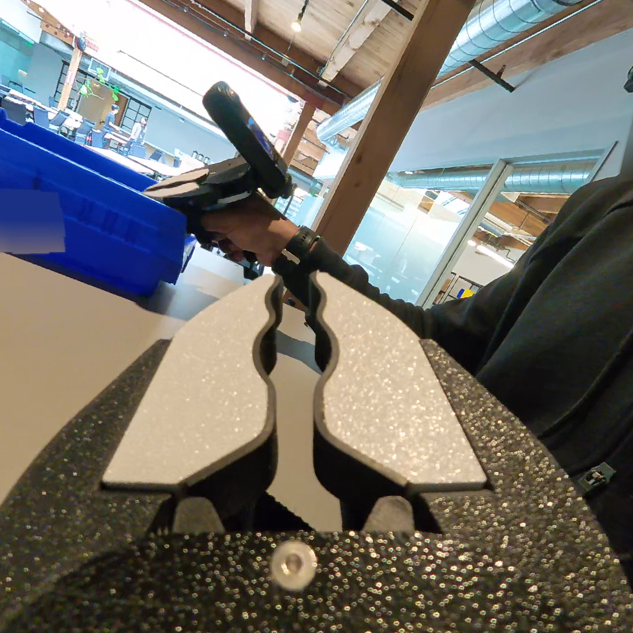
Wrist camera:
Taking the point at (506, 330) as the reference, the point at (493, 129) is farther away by 2.81 metres.
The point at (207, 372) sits 0.09 metres from the camera.
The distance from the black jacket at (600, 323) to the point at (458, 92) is 4.52 metres.
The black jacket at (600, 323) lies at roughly 0.29 metres from the camera.
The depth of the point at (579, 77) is 2.52 metres.
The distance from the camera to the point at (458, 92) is 3.96 metres.
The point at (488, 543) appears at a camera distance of 0.06 metres.
